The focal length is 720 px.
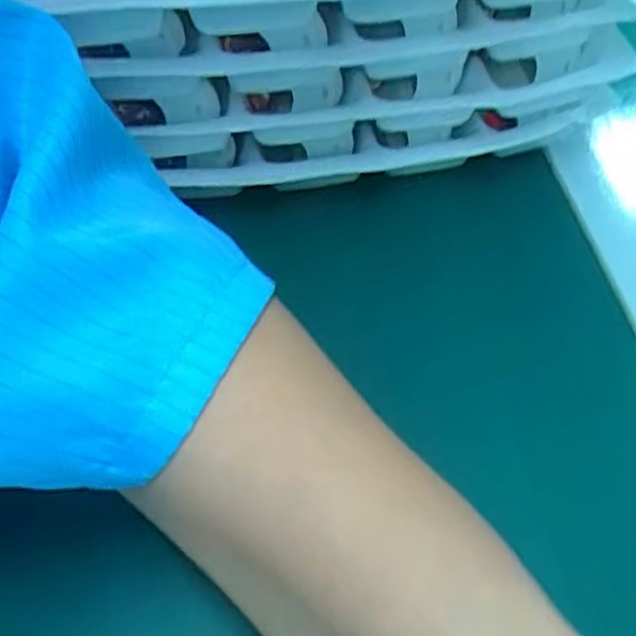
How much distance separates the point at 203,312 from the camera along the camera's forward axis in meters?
0.182

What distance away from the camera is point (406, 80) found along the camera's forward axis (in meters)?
0.274

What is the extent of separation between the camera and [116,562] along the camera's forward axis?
0.214m

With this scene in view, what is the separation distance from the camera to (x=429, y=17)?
0.245 m

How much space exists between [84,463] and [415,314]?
258mm

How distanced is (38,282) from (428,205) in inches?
8.32

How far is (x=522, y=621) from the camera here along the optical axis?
0.134 meters

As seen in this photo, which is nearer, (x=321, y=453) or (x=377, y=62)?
(x=321, y=453)

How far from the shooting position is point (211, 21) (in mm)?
228

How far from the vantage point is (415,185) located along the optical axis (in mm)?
323

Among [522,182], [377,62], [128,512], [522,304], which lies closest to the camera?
[128,512]

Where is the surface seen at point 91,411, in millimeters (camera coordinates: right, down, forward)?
(-51, 21, 168)

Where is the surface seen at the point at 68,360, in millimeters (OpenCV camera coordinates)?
(-56, 9, 168)

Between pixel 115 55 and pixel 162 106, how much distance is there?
0.032m

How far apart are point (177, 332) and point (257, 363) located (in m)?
0.021

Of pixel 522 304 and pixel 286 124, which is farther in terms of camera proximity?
pixel 522 304

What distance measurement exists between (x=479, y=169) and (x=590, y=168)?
0.051m

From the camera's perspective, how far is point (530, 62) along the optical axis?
0.918 ft

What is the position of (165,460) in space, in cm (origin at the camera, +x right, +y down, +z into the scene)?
(-3.6, 3.3, 17.5)

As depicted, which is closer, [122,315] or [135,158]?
[122,315]

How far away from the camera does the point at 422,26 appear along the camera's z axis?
0.819ft

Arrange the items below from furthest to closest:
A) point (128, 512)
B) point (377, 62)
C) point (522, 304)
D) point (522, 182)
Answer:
point (522, 304) > point (522, 182) > point (377, 62) > point (128, 512)

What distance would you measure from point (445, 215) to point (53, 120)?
198 mm
